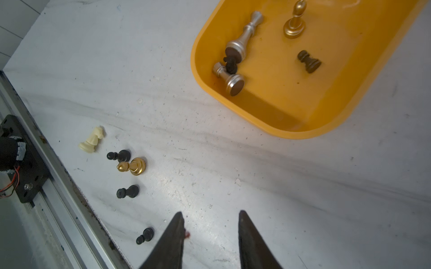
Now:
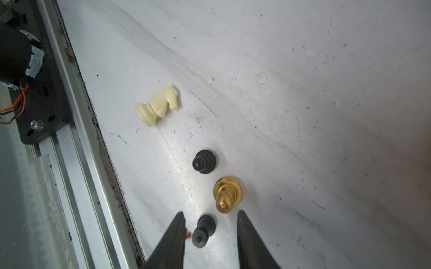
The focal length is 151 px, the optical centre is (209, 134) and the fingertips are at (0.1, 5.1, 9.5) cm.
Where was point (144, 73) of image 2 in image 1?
[84, 127]
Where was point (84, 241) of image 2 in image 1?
[73, 248]
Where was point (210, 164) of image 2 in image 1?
[127, 156]
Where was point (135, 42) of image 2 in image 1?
[75, 113]
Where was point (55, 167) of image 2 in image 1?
[45, 209]
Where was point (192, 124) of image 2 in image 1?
[114, 140]
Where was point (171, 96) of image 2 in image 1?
[97, 131]
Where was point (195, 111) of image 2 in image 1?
[114, 133]
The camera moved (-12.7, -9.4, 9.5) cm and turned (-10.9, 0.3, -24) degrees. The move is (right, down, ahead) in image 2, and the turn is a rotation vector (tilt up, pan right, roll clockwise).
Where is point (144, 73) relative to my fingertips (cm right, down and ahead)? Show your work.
Match in image 1: (84, 127)
Lens distortion: small
Corrected for the turn = (84, 127) rotated by (10.9, -0.3, 24) degrees = (96, 44)
Shift in x = 96 - 144 = -48 px
Pixels from centre = 96 - 209 = -113 px
Depth = (focal length · move right - pixels from centre · move ahead) / shift = (151 · (-12.7) - (-113) · 9.5) / (-48) = (-1917.7 - (-1073.5)) / (-48) = -844.2 / (-48) = 17.6 cm
Right of the camera ≈ -7.6 cm
Down from the camera ≈ -6.7 cm
Offset = (right, down, depth) - fingertips = (-7.6, -6.7, 17.6) - (0.1, 5.1, 9.5) = (-7.7, -11.8, 8.1) cm
Between the fingers? no
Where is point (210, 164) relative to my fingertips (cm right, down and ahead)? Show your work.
Match in image 1: (127, 156)
Lens distortion: small
Corrected for the turn = (127, 156) rotated by (10.9, -0.3, 24) degrees = (129, 92)
Shift in x = 129 - 210 = -81 px
Pixels from centre = 129 - 209 = -80 px
Depth = (focal length · move right - pixels from centre · move ahead) / shift = (151 · (-12.7) - (-80) · 9.5) / (-81) = (-1917.7 - (-760)) / (-81) = -1157.7 / (-81) = 14.3 cm
Right of the camera ≈ 0.1 cm
Down from the camera ≈ 2.6 cm
Offset = (right, down, depth) - fingertips = (0.1, 2.6, 14.3) - (0.1, 5.1, 9.5) = (0.0, -2.5, 4.8) cm
Between the fingers? no
